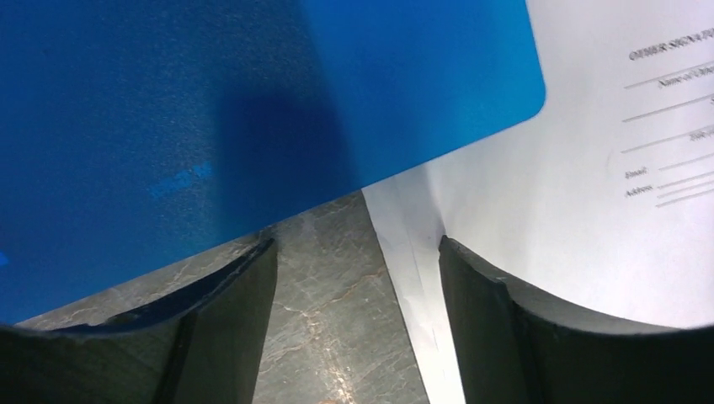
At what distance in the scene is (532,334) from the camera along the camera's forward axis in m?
0.07

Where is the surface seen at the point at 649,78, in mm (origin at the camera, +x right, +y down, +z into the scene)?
(110, -48, 139)

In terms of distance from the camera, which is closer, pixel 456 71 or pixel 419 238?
pixel 456 71

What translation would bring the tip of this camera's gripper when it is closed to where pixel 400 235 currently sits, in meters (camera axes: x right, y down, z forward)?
(0.018, -0.005, 0.005)

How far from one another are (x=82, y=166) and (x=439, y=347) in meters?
0.17

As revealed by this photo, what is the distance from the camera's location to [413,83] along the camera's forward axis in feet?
0.42

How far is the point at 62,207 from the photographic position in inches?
5.27

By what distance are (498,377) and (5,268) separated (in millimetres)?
181

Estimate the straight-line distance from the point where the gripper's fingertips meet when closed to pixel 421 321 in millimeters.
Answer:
55

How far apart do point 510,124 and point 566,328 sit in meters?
0.10

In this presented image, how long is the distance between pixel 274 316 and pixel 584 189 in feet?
0.48

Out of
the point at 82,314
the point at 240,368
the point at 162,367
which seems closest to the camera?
the point at 162,367

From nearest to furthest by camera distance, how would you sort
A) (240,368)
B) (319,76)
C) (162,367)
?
(162,367), (240,368), (319,76)

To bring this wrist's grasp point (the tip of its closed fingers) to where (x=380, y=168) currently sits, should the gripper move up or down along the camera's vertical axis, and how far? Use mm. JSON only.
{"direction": "up", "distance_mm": 32}

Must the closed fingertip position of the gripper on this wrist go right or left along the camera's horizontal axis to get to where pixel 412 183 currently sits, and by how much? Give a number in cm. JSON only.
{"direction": "right", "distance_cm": 2.2}

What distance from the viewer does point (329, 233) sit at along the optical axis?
151 mm

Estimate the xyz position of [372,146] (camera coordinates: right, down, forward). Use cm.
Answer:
(0.3, -2.1, 13.7)

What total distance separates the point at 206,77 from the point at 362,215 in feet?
0.25

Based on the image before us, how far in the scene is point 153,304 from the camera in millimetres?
84

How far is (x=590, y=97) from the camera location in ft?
0.46

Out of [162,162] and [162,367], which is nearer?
[162,367]

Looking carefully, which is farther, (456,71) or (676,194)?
(676,194)

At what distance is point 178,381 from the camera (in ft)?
0.22

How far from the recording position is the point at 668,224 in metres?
0.17

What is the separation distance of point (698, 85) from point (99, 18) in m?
0.22

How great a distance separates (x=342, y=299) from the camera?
165 millimetres

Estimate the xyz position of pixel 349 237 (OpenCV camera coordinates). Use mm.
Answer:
(-6, 14, 153)
